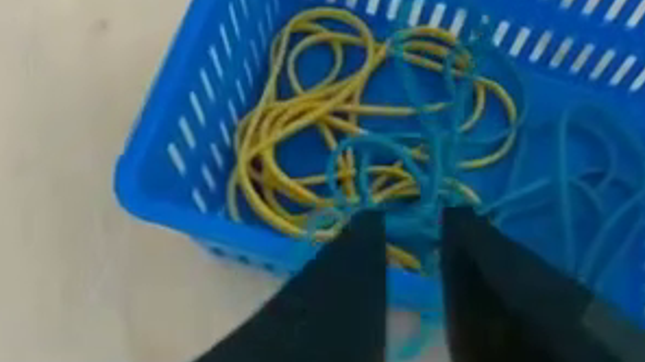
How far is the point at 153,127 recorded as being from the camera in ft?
0.502

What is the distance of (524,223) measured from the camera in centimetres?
21.0

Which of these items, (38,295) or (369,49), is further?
(369,49)

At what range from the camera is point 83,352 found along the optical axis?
189 millimetres

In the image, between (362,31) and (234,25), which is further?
(362,31)

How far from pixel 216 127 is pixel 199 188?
0.057 feet

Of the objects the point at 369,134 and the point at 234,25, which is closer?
the point at 234,25

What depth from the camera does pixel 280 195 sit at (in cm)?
20.5

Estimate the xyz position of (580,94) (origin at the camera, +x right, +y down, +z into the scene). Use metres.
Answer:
(0.086, -0.029, 0.231)

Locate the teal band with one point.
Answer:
(406, 330)

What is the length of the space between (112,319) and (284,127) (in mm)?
69

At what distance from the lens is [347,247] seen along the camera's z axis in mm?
91

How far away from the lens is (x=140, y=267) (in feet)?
0.652

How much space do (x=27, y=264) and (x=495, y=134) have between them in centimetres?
14.1

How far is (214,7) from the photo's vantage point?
0.559ft

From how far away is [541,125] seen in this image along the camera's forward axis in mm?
225

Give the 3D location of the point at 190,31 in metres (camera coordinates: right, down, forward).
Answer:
(-0.031, -0.035, 0.164)
